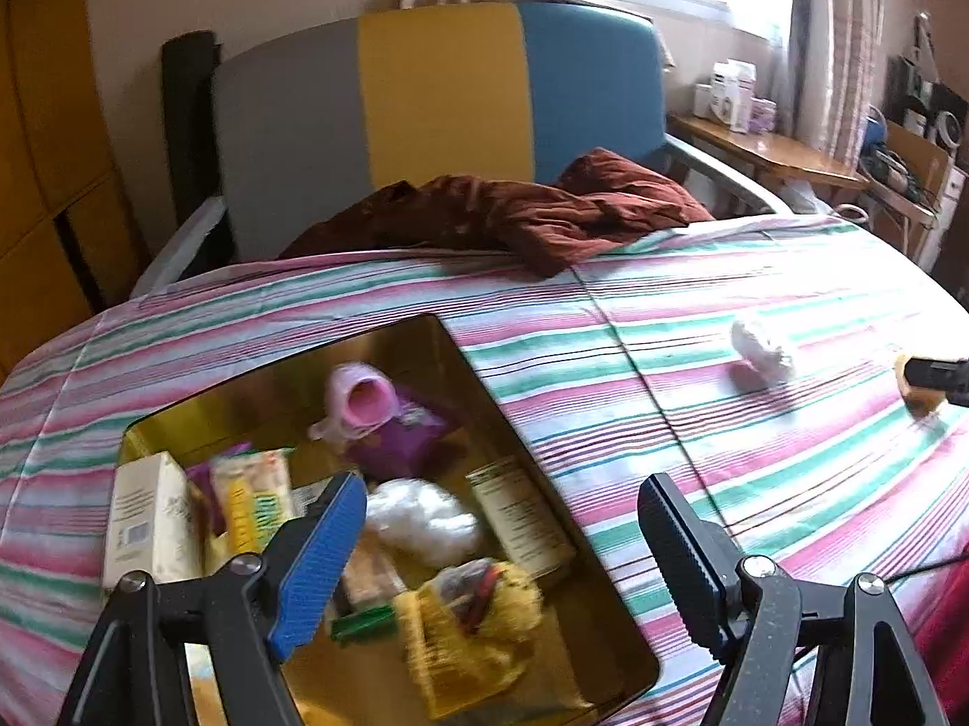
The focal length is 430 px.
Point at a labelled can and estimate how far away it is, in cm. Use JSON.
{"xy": [524, 522], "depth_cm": 21.2}
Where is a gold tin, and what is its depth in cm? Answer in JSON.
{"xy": [572, 634], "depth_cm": 19.5}
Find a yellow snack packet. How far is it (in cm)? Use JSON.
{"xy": [259, 501], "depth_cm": 21.4}
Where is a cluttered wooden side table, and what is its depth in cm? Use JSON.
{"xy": [776, 151], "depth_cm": 95.7}
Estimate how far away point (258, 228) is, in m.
0.89
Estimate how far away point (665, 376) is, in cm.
33.8
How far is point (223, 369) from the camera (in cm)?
36.0
